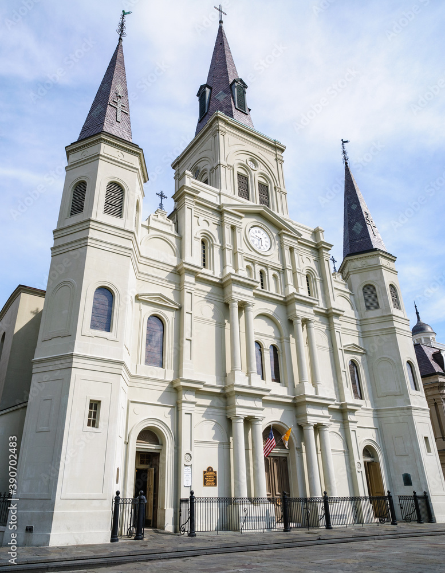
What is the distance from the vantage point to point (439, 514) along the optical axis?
23578mm

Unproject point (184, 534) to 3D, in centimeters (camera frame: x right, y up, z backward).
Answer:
(-138, -907, -1617)

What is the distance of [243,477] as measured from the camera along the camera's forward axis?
62.2ft

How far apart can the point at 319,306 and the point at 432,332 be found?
42339 millimetres

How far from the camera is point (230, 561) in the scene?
403 inches

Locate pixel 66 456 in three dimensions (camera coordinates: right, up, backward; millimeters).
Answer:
(-4999, -5449, -14203)

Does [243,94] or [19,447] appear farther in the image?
[243,94]

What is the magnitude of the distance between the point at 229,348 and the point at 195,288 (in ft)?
11.3

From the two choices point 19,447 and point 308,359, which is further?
point 308,359

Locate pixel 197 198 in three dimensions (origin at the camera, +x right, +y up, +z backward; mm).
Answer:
(-1366, 4876, -24547)

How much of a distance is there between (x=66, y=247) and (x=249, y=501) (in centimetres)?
1313

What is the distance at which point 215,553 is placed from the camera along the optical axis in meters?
12.2

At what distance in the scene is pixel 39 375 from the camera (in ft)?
51.7

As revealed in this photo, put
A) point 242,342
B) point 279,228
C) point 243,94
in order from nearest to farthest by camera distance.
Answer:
point 242,342 → point 279,228 → point 243,94

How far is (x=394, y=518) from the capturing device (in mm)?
21344

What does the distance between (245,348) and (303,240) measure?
978cm

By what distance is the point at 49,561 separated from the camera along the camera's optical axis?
10055 millimetres

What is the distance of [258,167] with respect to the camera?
98.5ft

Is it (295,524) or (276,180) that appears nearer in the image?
(295,524)

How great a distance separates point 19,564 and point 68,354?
7.08m

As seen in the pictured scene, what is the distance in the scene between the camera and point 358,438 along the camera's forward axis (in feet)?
81.1

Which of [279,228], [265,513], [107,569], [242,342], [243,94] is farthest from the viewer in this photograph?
[243,94]

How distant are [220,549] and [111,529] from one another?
3.83 metres
